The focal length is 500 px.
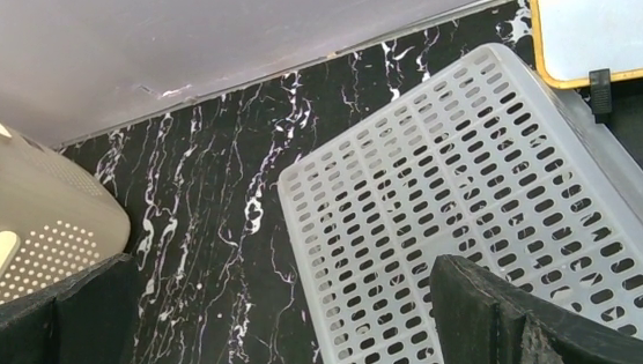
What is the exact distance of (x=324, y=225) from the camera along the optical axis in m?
0.35

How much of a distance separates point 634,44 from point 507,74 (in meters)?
0.11

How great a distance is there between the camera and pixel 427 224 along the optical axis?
1.023ft

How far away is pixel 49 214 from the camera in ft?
1.82

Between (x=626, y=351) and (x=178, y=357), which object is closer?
(x=626, y=351)

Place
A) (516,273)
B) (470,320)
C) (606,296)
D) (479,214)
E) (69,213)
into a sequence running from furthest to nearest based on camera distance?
(69,213) > (479,214) > (516,273) > (606,296) > (470,320)

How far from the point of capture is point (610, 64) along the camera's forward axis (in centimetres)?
36.3

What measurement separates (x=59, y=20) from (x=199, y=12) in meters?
0.19

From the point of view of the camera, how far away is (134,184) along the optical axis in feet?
2.23

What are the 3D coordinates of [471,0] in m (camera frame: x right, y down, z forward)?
(0.146, -0.177, 0.502)

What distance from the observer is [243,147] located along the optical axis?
591mm

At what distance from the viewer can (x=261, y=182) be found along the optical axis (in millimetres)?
550

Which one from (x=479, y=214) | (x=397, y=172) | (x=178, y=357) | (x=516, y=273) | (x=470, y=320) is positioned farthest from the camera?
(x=178, y=357)

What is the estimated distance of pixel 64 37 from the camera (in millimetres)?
639

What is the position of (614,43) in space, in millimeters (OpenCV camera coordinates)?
(206, -97, 359)

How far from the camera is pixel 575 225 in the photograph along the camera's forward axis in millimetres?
265

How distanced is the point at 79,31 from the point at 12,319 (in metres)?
0.63

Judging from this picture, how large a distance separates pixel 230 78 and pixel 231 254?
0.807 feet

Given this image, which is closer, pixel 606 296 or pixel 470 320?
pixel 470 320

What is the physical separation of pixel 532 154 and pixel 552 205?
3.4cm

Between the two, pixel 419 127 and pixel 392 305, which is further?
pixel 419 127

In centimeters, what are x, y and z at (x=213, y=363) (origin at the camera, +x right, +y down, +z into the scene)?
(-10.6, 17.8, 48.0)

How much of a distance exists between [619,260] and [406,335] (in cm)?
11.7
